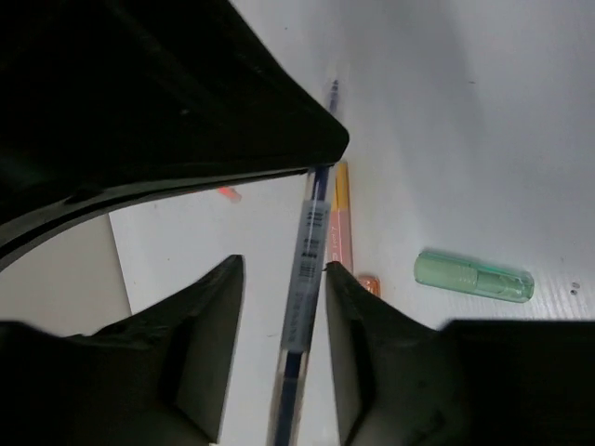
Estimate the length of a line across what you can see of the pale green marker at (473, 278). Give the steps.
True size ≈ 2.7 cm
Edge pixels: (470, 294), (478, 260)
Size in the image = √((478 − 470)² + (294 − 260)²) = 35 px
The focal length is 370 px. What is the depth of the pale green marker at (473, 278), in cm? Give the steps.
Depth = focal length × true size / size in the image = 370 × 2.7 / 35 = 28.5 cm
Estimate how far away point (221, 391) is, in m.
0.110
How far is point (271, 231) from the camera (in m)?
0.407
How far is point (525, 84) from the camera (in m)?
0.252
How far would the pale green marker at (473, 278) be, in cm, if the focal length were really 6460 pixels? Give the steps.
Depth = focal length × true size / size in the image = 6460 × 2.7 / 35 = 498.3 cm
